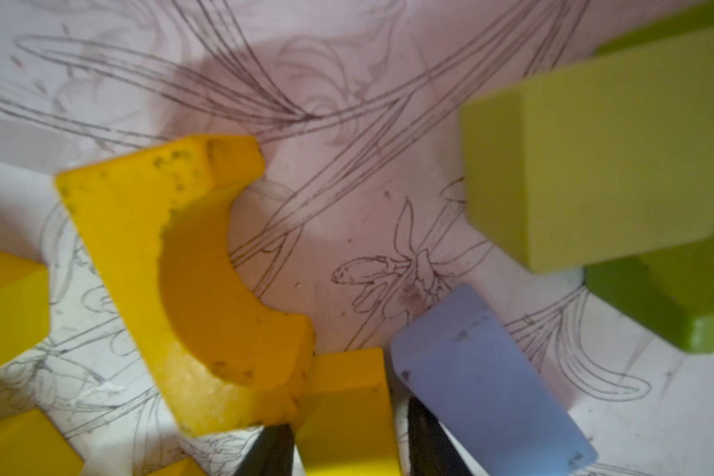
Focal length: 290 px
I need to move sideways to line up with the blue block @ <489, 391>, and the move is four centimetres to the right.
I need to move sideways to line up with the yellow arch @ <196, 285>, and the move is four centimetres to the left.
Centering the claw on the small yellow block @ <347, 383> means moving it zero centimetres to the left and two centimetres up.
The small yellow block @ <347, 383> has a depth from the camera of eight centimetres.
